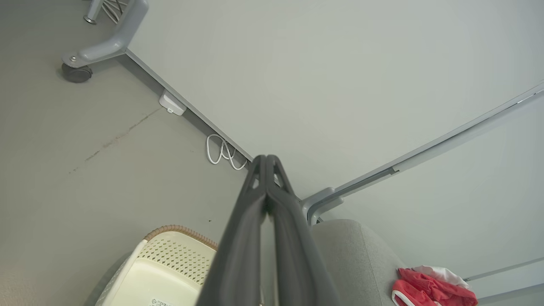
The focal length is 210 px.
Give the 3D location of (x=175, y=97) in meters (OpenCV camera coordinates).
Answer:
(-0.350, -0.176, 0.750)

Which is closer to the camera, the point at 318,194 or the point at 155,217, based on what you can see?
the point at 155,217

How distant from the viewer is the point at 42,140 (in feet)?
1.381

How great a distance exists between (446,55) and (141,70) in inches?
39.40

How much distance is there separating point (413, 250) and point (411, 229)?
21.1 centimetres

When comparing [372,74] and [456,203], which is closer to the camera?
[372,74]

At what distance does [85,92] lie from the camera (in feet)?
1.805

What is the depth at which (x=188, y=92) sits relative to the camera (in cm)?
72.0

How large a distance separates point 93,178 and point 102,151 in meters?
0.077

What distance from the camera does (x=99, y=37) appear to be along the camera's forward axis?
69.1 cm

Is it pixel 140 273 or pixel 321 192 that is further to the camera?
pixel 321 192

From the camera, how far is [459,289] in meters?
0.487

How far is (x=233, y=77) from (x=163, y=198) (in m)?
0.420

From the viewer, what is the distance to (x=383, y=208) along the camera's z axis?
3.114 feet

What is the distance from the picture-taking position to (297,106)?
0.712 metres

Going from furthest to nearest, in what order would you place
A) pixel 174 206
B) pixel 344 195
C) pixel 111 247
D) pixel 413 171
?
1. pixel 344 195
2. pixel 413 171
3. pixel 174 206
4. pixel 111 247

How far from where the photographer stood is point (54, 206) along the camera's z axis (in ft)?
1.257

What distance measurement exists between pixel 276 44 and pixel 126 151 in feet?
1.692

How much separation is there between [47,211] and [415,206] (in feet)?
4.011

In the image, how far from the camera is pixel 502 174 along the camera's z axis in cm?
76.7

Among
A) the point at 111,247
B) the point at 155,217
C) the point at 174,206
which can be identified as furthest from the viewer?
the point at 174,206

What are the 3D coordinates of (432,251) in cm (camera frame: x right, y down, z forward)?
(88.3, 58.2, 110.0)

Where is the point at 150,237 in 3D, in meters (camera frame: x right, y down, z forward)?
(-0.203, 0.153, 0.341)
